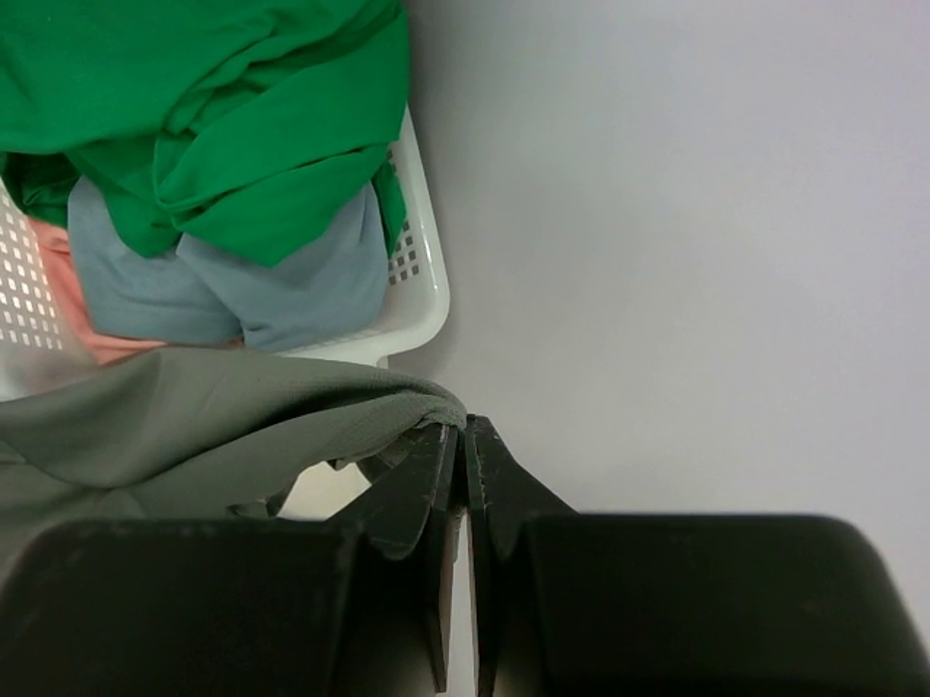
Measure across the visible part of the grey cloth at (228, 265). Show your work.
Physical size: about 18.8 cm
Edges: (75, 262), (387, 269)
Size in pixels = sqrt((387 - 75)^2 + (269 - 262)^2) = 312 px
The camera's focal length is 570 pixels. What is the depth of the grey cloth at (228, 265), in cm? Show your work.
Distance = focal length * physical size / size in pixels = 570 * 18.8 / 312 = 34.3 cm
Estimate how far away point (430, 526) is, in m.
0.081
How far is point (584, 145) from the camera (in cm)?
29.4
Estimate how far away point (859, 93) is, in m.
0.186
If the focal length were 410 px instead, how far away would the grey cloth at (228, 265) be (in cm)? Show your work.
Distance = focal length * physical size / size in pixels = 410 * 18.8 / 312 = 24.7 cm
